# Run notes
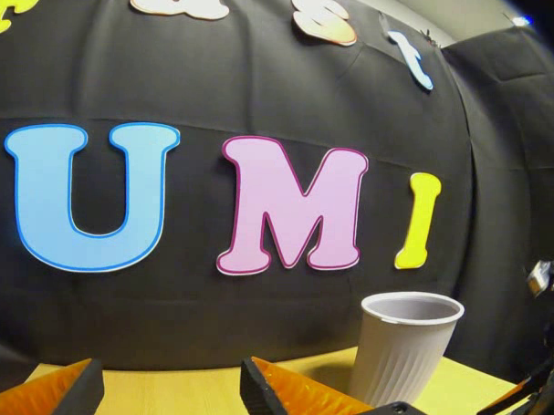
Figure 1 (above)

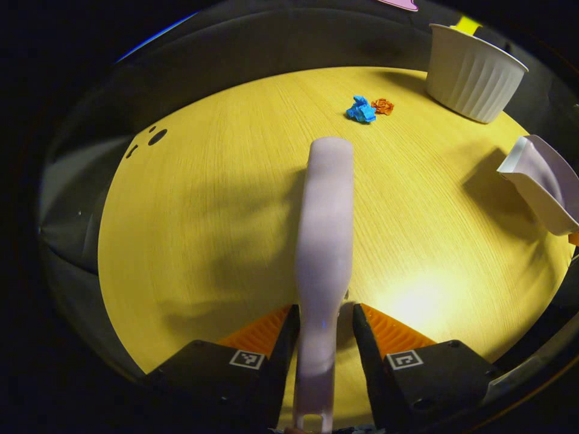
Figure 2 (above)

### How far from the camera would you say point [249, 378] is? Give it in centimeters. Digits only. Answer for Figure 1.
11.8

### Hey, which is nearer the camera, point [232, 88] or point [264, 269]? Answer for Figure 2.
point [264, 269]

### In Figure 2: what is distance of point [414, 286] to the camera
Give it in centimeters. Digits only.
13.0

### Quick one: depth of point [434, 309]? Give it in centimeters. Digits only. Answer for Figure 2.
11.6

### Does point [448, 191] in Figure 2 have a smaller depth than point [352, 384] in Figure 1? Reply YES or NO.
YES

